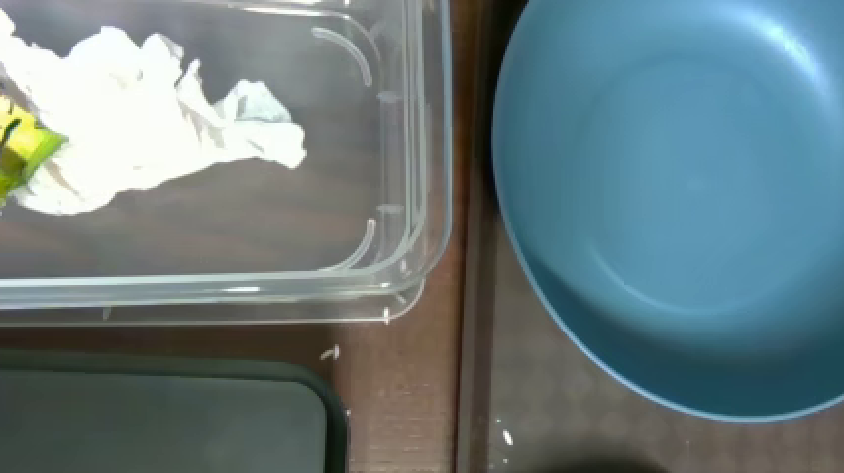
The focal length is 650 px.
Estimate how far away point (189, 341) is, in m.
0.249
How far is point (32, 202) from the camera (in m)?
0.216
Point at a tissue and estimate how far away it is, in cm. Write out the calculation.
Location: (115, 84)
Edge pixels: (114, 196), (148, 37)
Size in the image = √((148 − 114)² + (196 − 37)²) = 163 px
Physical size ≈ 5.6 cm
Depth = focal length × physical size ÷ size in the image = 650 × 5.6 ÷ 163 = 22.3 cm
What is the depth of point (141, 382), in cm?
24.5
